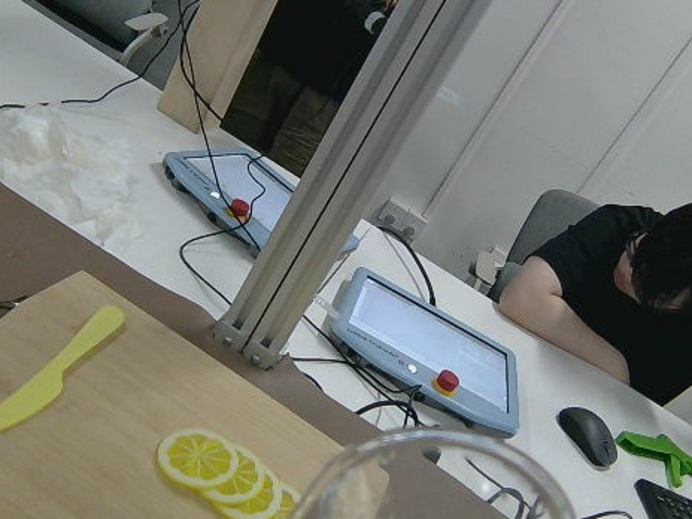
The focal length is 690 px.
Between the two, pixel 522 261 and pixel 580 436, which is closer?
pixel 580 436

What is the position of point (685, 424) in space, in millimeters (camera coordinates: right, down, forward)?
(651, 316, 1316)

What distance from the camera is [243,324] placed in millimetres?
656

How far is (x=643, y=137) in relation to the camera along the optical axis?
2314mm

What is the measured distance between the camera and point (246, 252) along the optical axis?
1.047m

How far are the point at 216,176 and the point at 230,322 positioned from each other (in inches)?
20.68

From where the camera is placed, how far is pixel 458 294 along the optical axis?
1289mm

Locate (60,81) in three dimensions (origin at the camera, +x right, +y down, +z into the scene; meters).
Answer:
(-0.498, -0.312, 1.208)

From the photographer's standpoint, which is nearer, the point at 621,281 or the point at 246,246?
the point at 246,246

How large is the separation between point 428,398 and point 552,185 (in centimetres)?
171.1

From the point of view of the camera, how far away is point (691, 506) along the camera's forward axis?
1042 mm

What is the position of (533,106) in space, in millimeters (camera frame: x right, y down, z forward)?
(655, -536, 2373)

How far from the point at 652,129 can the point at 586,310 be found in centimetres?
125.7

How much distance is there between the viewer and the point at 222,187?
1118mm

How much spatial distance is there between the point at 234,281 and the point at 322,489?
0.747 meters

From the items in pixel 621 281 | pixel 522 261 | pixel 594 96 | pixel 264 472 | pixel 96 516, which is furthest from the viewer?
pixel 594 96

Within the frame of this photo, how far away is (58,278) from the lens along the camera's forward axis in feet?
2.107

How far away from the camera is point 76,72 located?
1267 mm

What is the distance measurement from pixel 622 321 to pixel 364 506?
1192 millimetres

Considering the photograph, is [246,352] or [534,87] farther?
[534,87]

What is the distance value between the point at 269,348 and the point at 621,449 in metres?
0.731

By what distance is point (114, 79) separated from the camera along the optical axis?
52.15 inches

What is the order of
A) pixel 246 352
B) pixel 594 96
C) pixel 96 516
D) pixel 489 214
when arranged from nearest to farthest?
pixel 96 516 → pixel 246 352 → pixel 594 96 → pixel 489 214
